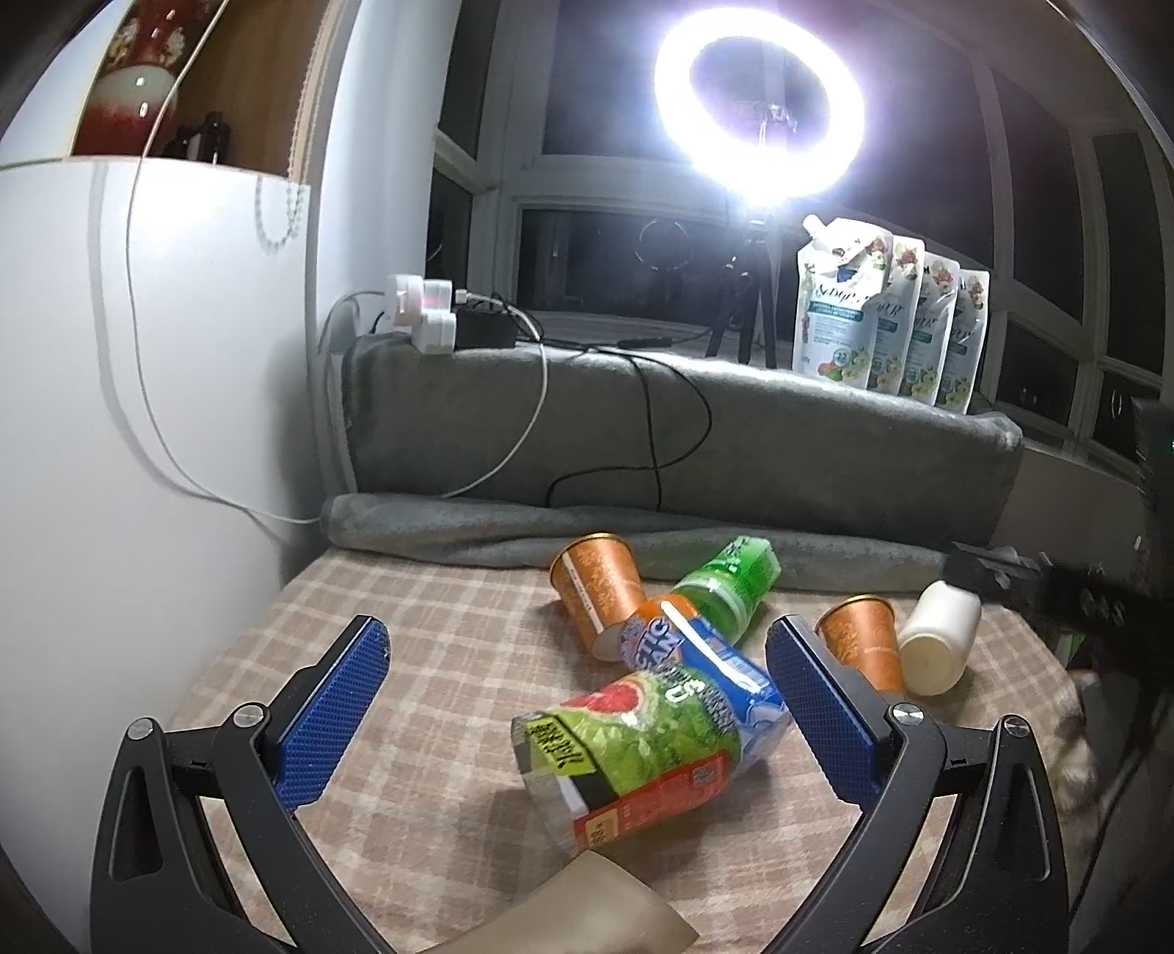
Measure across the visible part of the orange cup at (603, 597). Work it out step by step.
True size ~ 5.9 cm
Opposite edges: (569, 615), (640, 578)
Apparent size = sqrt((640 - 569)**2 + (615 - 578)**2) = 80 px
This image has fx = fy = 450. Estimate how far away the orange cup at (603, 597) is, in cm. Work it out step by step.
Distance from the camera = focal length * true size / apparent size = 450 * 5.9 / 80 = 33.2 cm
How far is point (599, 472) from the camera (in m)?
0.433
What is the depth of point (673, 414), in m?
0.404
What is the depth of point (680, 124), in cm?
36.3
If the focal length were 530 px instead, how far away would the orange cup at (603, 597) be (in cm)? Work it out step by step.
Distance from the camera = focal length * true size / apparent size = 530 * 5.9 / 80 = 39.1 cm
